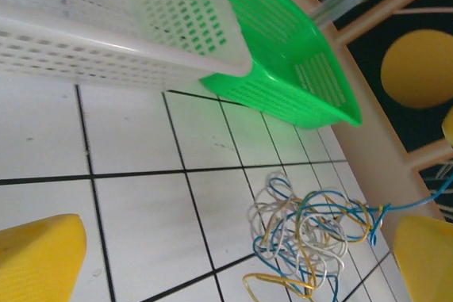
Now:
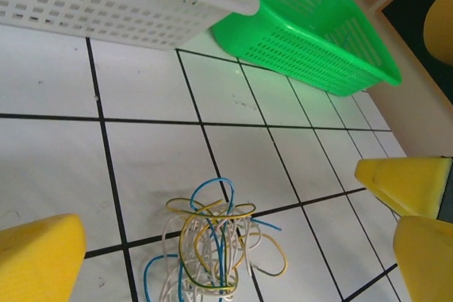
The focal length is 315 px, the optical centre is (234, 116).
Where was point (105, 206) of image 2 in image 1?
[97, 274]
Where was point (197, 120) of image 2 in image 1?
[181, 167]
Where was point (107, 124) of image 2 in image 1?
[97, 180]
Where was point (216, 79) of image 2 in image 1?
[199, 120]
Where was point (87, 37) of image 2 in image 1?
[76, 84]
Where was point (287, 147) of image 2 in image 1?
[260, 187]
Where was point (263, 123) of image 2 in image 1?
[240, 164]
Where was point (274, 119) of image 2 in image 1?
[249, 159]
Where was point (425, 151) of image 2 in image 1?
[374, 179]
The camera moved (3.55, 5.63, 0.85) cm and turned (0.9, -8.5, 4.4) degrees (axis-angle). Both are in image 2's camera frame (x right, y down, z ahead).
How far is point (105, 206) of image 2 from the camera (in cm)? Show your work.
Match in image 1: (97, 274)
Lens distortion: small
Corrected for the turn = (97, 274) rotated by (-0.9, 8.5, -4.4) degrees = (161, 280)
Disparity in y = 280 - 206 = 74 px
Pixels from centre = 280 - 116 = 164 px
Depth = (focal length * move down - pixels from centre * move ahead) / disparity = (315 * 5.63 - 164 * 0.85) / 74 = (1773.45 - 139.4) / 74 = 1634.05 / 74 = 22.1 cm
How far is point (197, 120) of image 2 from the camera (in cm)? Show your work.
Match in image 1: (181, 167)
Lens distortion: small
Corrected for the turn = (181, 167) rotated by (-0.9, 8.5, -4.4) degrees = (232, 174)
Disparity in y = 174 - 120 = 54 px
Pixels from centre = 174 - 116 = 58 px
Depth = (focal length * move down - pixels from centre * move ahead) / disparity = (315 * 5.63 - 58 * 0.85) / 54 = (1773.45 - 49.3) / 54 = 1724.15 / 54 = 31.9 cm
